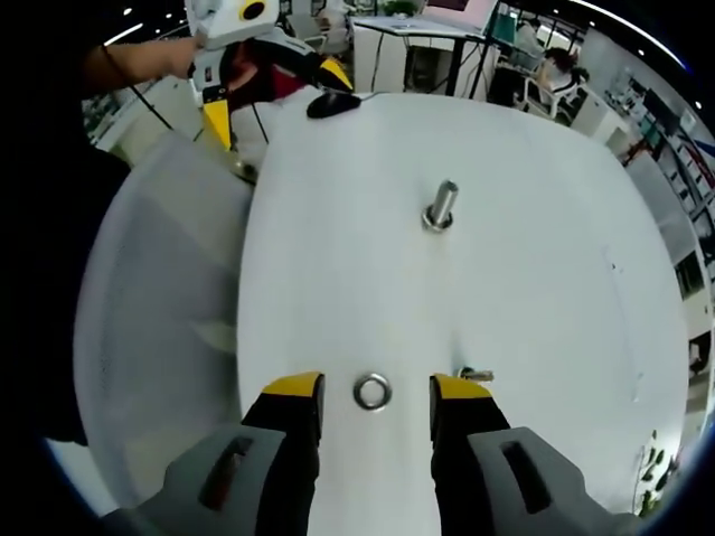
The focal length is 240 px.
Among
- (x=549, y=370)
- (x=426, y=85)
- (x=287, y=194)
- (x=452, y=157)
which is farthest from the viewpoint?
(x=426, y=85)

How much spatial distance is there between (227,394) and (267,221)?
210 mm

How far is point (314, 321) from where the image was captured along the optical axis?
0.733ft

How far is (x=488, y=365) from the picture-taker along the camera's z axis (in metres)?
0.196

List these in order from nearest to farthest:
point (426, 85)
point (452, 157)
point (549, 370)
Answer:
point (549, 370) → point (452, 157) → point (426, 85)

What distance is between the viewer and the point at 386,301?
229mm

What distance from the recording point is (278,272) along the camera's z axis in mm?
247

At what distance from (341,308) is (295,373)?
78 mm

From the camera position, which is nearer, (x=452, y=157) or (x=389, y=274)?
(x=389, y=274)

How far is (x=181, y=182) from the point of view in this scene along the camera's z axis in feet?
0.645

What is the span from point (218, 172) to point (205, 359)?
229mm

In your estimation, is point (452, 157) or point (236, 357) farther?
point (452, 157)

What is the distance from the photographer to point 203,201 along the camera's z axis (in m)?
0.230

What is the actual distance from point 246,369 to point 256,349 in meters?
0.024

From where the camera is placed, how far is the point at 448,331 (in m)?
0.213

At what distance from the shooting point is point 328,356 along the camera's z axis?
0.209 metres

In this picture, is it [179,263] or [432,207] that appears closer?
[179,263]

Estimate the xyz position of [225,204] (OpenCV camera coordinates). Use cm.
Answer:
(-17.1, -8.3, 26.6)

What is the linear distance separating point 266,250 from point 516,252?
0.990 ft

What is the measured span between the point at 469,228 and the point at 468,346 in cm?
14.0

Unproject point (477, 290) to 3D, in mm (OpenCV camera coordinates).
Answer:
(127, 23, 230)

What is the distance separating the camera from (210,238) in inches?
9.39

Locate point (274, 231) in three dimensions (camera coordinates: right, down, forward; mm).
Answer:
(-99, -45, 271)
